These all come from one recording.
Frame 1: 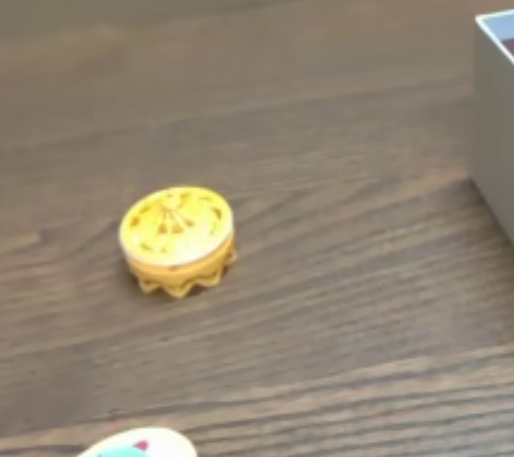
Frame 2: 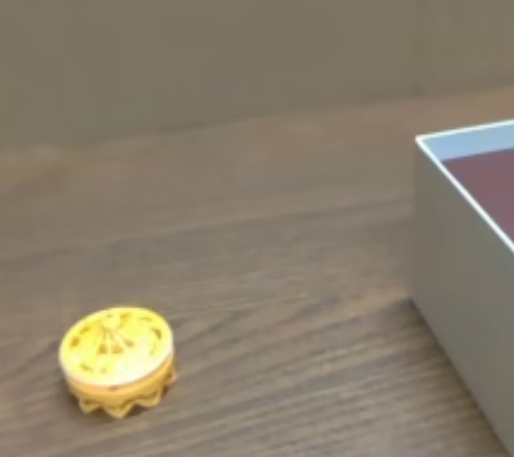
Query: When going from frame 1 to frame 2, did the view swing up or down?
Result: up
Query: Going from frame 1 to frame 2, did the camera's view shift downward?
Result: no
